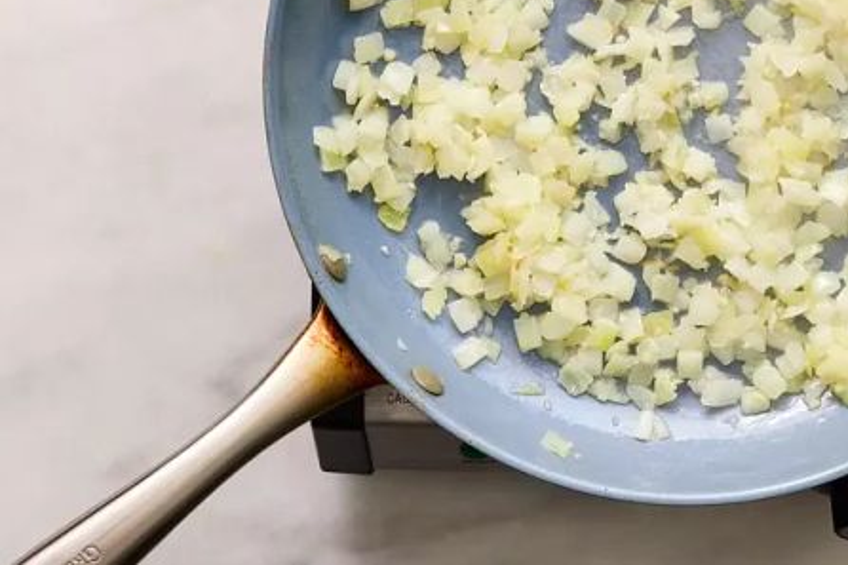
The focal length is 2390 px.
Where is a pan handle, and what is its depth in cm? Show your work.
Pixel: (215, 451)
Edges: (21, 562), (352, 345)
Span in pixels = sqrt((352 - 21)**2 + (562 - 345)**2) = 396 px
Actual span ~ 12.7 cm
Distance from the camera = focal length * actual span / span in pixels = 2390 * 12.7 / 396 = 76.6 cm
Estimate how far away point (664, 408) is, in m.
0.848
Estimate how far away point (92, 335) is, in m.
0.908
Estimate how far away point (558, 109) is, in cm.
84.9
